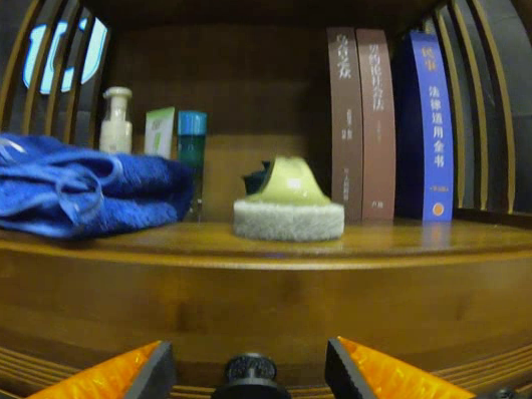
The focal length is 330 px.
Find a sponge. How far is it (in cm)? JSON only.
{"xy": [287, 212], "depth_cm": 19.0}
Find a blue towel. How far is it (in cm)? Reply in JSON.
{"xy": [41, 186], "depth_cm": 16.8}
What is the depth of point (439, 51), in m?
0.316
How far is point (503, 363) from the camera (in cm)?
15.7
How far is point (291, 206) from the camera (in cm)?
19.4
